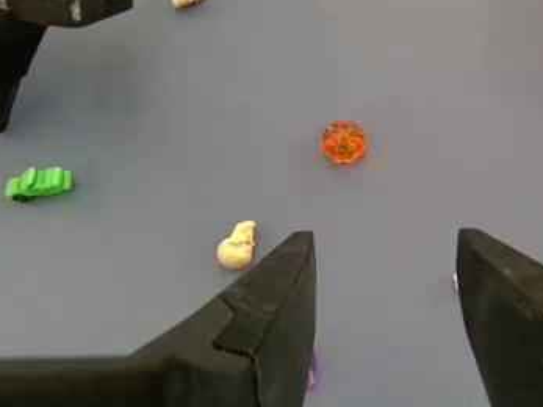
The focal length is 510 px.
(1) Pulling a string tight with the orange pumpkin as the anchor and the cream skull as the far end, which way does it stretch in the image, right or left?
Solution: left
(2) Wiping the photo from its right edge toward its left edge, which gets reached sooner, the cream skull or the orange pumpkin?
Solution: the orange pumpkin
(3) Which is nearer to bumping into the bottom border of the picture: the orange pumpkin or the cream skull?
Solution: the cream skull
